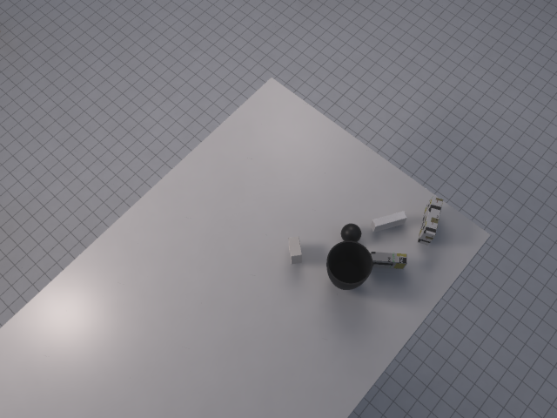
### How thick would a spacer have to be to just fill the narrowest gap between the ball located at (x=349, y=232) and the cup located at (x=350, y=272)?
1 inch

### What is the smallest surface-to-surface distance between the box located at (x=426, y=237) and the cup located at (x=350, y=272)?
5 inches

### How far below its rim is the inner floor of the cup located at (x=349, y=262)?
3 inches

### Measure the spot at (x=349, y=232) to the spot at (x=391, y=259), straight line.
4 inches

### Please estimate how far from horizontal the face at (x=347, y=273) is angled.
0°

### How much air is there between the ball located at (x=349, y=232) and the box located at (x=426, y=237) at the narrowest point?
5 inches

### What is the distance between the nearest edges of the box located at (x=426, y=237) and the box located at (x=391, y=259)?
2 inches

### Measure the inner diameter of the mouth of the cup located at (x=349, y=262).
3 inches

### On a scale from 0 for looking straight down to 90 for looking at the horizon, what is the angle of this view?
23°

